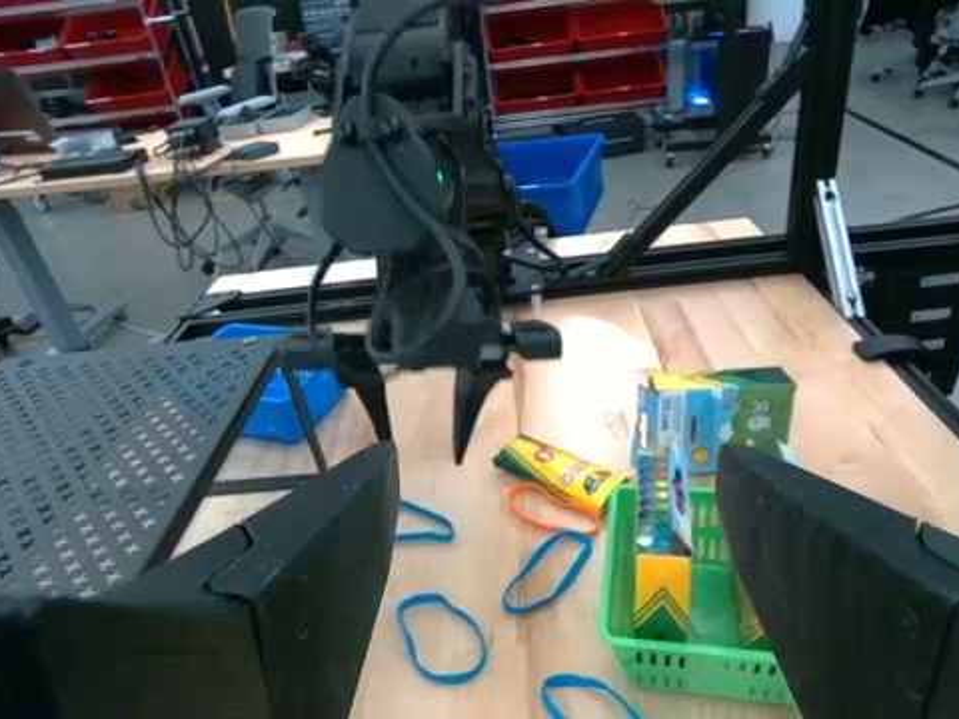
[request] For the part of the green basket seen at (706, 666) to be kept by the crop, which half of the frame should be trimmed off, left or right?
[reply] left
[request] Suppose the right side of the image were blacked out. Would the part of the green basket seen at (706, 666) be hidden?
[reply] yes
